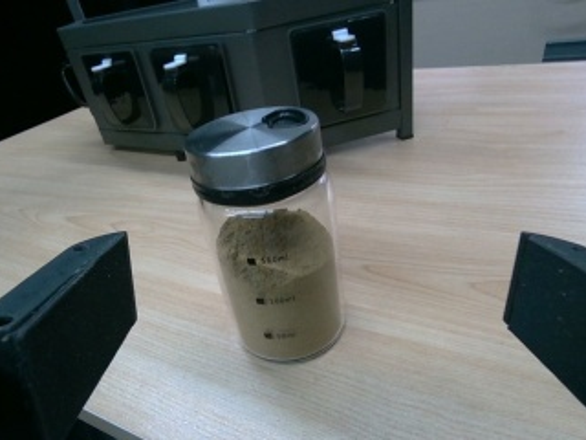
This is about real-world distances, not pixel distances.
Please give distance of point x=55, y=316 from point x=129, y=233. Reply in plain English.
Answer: A straight line from point x=55, y=316 to point x=129, y=233 would be 26.5cm long.
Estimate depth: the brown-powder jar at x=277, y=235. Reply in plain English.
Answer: The distance between the lens and the brown-powder jar at x=277, y=235 is 15.2cm.
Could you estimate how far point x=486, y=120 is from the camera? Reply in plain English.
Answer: Point x=486, y=120 has a depth from the camera of 39.8cm.
